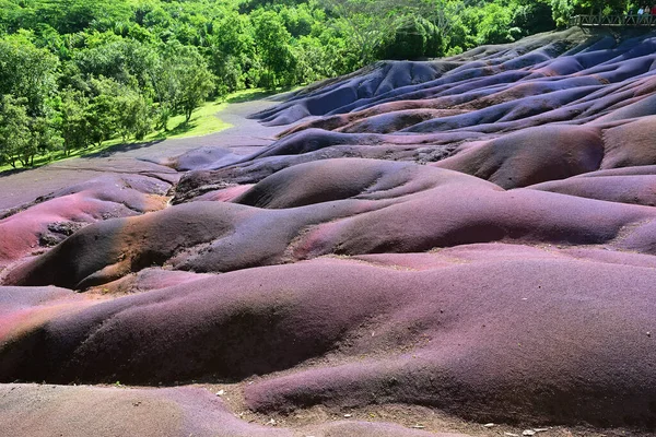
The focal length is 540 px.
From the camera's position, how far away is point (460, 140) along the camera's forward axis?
29.9 meters

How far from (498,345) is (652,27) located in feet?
189

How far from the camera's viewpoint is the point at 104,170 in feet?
119

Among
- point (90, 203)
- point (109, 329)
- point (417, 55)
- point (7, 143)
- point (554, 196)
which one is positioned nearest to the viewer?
point (109, 329)

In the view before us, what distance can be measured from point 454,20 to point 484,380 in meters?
72.5

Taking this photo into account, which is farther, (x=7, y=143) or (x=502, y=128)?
(x=7, y=143)

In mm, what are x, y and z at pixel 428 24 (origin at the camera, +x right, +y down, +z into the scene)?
(11974, -23229, 64438)

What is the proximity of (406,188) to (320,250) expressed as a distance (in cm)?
532

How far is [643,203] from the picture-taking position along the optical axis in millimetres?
16000

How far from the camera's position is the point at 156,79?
56.5 m

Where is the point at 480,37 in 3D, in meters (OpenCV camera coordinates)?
(20.70, -24.56, 73.06)

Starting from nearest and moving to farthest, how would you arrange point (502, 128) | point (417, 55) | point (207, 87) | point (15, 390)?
point (15, 390) < point (502, 128) < point (207, 87) < point (417, 55)

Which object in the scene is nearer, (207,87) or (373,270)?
(373,270)

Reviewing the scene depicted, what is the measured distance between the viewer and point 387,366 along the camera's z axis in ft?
28.9

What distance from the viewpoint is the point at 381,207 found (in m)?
17.5

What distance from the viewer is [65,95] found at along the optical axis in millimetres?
49469

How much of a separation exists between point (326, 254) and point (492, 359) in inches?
289

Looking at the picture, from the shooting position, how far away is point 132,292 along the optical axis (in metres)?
14.9

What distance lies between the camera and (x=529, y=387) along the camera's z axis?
7.93 meters

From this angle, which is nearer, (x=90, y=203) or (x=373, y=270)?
(x=373, y=270)

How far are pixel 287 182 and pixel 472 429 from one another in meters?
15.6

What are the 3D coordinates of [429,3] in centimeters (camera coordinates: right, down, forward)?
(1189, -2525, 6328)

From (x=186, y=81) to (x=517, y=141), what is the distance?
38.1 meters
